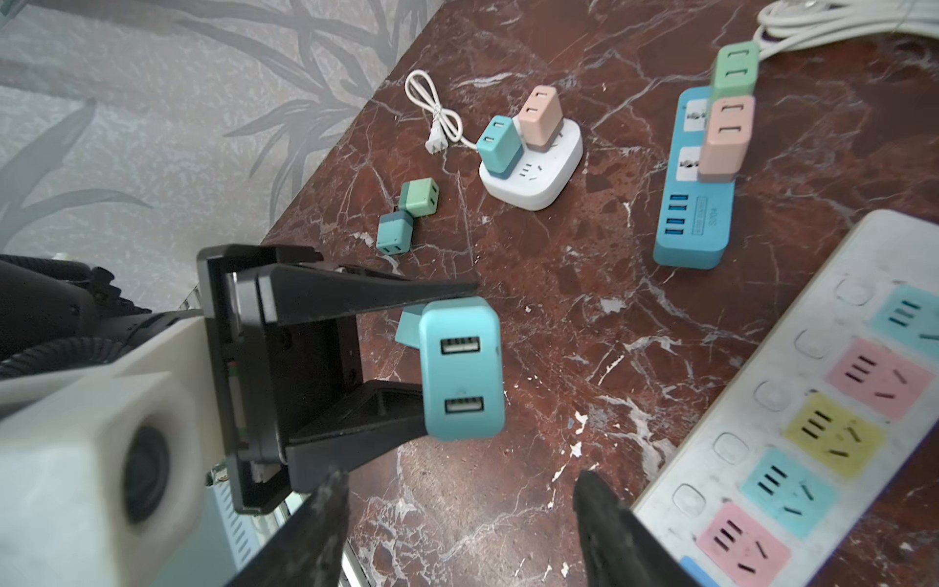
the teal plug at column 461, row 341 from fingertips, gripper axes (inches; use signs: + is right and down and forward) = 0.1, -1.1, 1.1
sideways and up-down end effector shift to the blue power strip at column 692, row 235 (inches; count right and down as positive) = 7.7, -0.3
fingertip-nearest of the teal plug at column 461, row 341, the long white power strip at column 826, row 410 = teal plug
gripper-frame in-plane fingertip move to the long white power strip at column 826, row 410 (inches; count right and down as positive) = 9.1, 2.5
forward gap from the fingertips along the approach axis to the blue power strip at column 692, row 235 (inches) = 7.8
